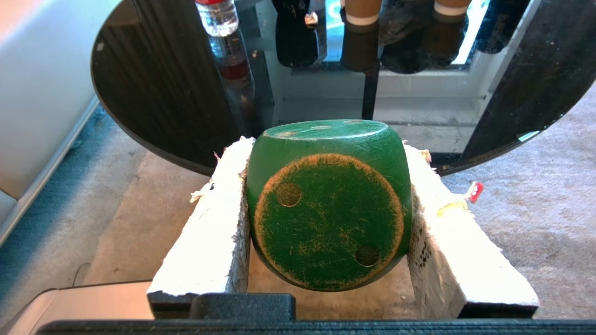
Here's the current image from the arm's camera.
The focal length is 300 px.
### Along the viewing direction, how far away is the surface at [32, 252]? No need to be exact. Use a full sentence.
The camera sees the surface at [32, 252] at a depth of 83 cm.

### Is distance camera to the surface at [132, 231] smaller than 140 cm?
yes

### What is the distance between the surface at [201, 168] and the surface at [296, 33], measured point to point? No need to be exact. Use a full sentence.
distance from the surface at [201, 168] to the surface at [296, 33] is roughly 33 cm

